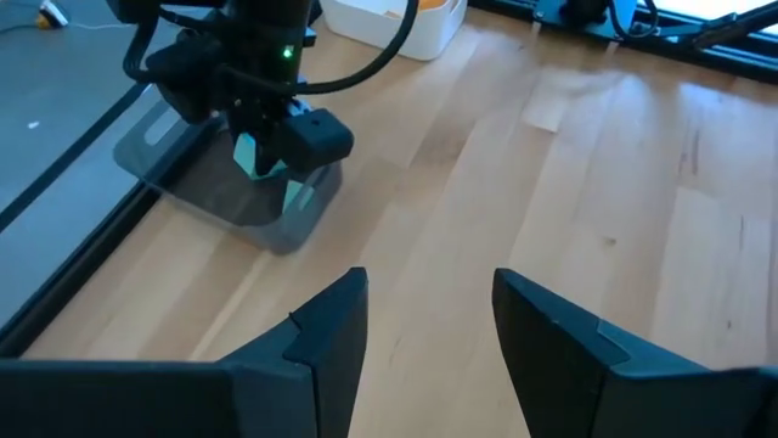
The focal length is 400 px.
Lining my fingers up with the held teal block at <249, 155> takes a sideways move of 15.7 cm to the left.
